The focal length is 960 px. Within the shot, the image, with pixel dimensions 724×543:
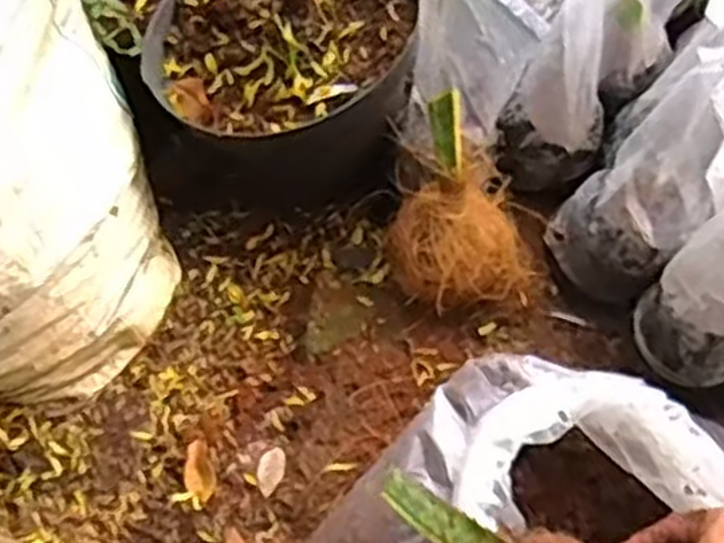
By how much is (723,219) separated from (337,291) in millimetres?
330

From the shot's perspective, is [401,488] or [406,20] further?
[406,20]

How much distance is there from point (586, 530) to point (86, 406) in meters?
0.40

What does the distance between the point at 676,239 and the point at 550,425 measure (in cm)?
22.6

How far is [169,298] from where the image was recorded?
814 mm

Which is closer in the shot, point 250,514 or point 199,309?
point 250,514

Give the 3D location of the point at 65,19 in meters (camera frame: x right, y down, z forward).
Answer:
(-0.238, -0.201, 0.773)

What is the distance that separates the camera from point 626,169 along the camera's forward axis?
76.5cm

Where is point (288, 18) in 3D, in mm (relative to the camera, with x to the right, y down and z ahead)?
(-60, -207, 800)

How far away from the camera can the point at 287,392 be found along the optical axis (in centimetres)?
79.5

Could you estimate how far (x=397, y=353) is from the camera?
801 mm

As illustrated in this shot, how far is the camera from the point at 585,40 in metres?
0.76

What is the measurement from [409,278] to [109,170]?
259 mm

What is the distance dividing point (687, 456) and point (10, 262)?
483mm

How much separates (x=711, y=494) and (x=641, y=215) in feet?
0.77

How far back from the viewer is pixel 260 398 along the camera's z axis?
796 millimetres

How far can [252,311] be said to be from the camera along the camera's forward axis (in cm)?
83.8

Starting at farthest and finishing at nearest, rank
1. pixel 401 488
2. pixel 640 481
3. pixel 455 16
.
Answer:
pixel 455 16, pixel 640 481, pixel 401 488

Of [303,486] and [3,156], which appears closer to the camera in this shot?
[3,156]

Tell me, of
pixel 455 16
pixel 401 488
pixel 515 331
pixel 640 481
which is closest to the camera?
pixel 401 488

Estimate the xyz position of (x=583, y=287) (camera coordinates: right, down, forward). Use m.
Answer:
(0.183, 0.014, 0.803)

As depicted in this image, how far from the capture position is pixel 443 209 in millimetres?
775

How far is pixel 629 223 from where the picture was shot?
757 mm
